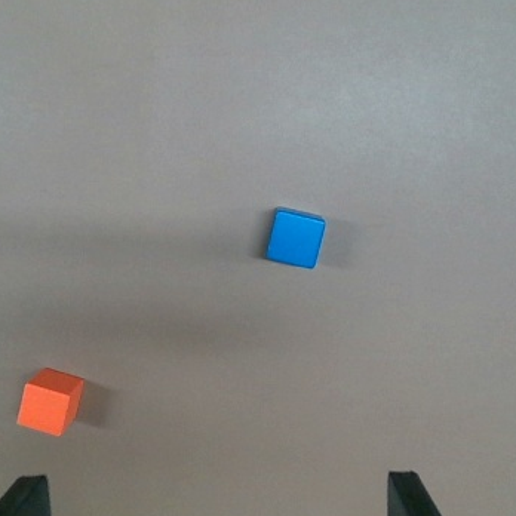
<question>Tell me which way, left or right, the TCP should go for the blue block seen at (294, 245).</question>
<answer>Right</answer>
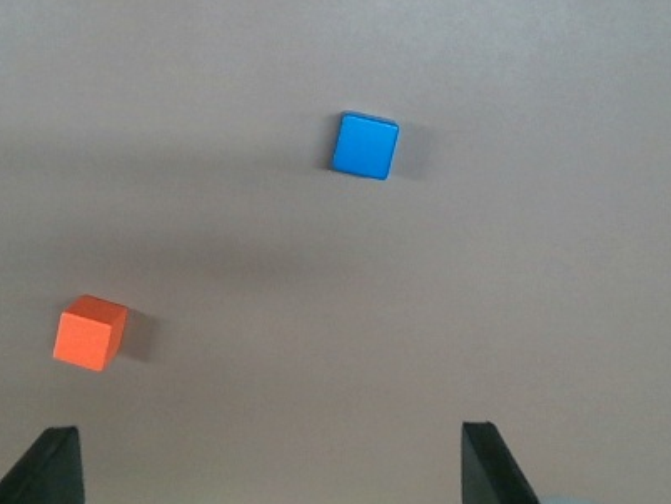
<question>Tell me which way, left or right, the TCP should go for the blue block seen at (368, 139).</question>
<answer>Right</answer>
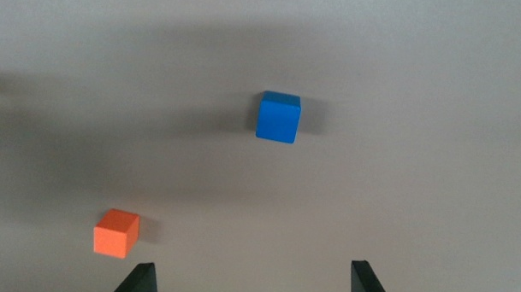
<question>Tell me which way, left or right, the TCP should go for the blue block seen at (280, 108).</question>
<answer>Right</answer>
